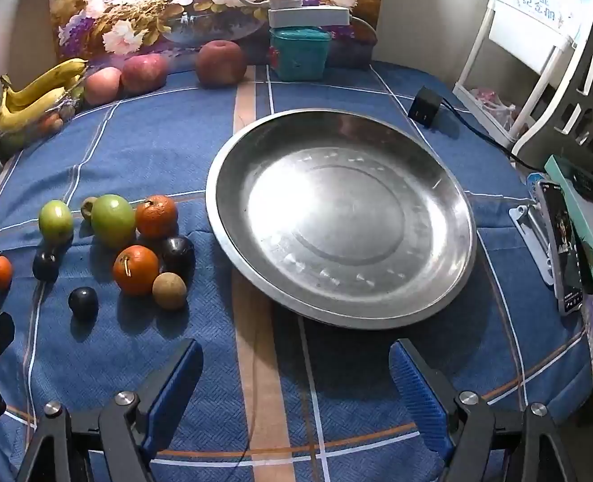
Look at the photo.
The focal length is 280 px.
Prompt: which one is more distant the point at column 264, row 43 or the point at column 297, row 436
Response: point at column 264, row 43

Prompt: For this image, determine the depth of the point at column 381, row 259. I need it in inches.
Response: 8.5

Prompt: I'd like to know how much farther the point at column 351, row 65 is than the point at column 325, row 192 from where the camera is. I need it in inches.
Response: 6.7

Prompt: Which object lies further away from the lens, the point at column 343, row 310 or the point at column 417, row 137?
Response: point at column 417, row 137

